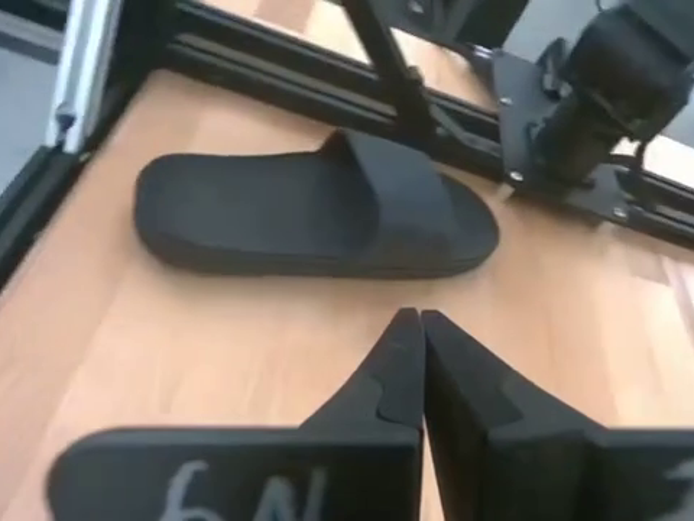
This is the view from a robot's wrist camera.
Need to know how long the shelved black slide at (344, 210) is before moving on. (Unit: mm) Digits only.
227

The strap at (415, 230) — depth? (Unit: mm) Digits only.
285

